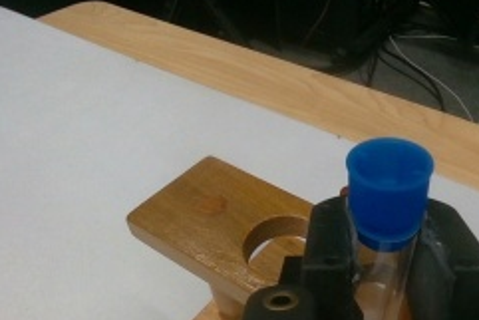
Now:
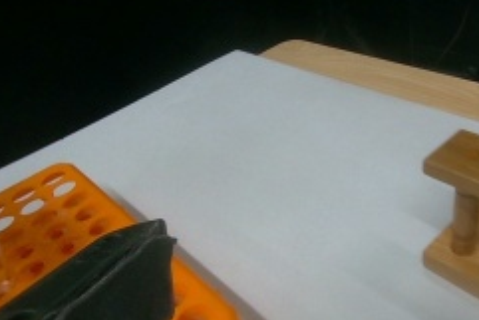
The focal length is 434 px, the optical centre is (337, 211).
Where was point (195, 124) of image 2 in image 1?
out of view
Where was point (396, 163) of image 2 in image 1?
hidden
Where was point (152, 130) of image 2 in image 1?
out of view
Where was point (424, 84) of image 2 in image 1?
[249, 69]
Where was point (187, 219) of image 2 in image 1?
out of view
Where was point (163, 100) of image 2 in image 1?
out of view
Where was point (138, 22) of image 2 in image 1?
out of view
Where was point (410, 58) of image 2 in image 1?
[275, 35]
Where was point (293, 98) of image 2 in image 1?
[62, 80]
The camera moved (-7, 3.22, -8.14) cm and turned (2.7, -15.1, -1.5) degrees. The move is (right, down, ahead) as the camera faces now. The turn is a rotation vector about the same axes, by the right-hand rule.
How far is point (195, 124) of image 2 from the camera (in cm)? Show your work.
Same point in image 1: out of view, so can't triangulate
Estimated depth ≈ 45.8 cm
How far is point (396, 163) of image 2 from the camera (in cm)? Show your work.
Same point in image 1: hidden, so can't triangulate
Estimated depth ≈ 35.9 cm
